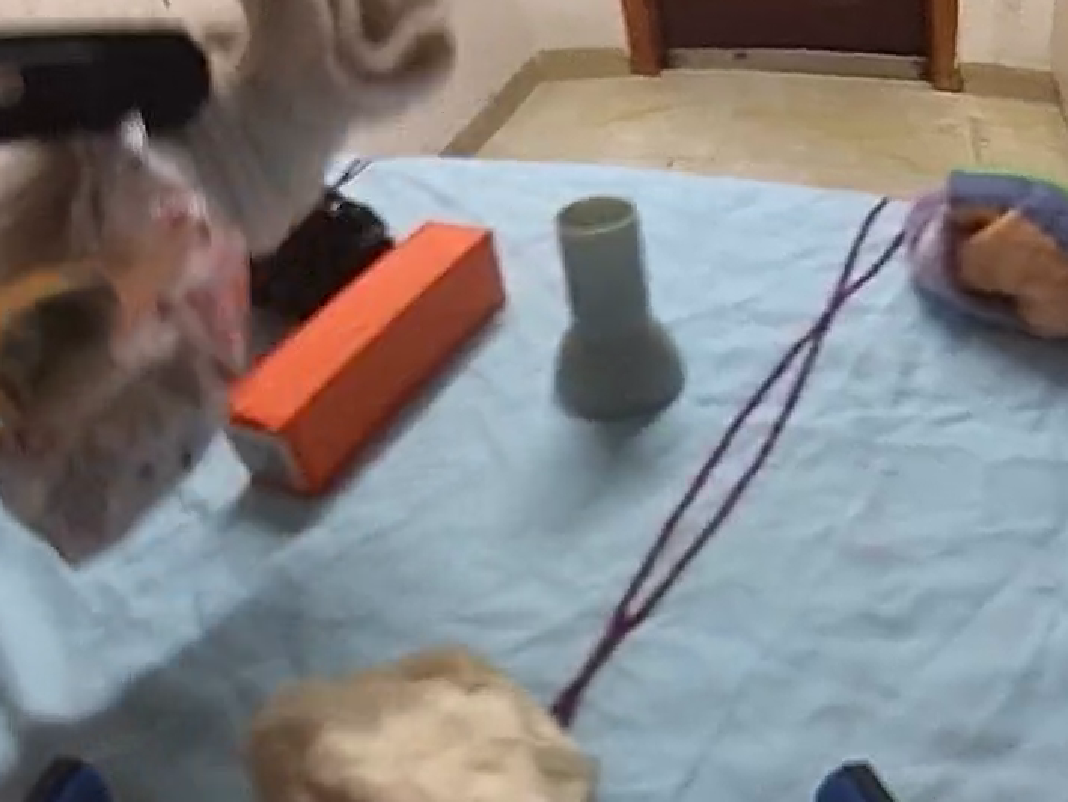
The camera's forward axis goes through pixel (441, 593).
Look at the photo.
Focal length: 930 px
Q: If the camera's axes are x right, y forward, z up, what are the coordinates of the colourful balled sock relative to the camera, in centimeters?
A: [13.9, 19.2, 6.4]
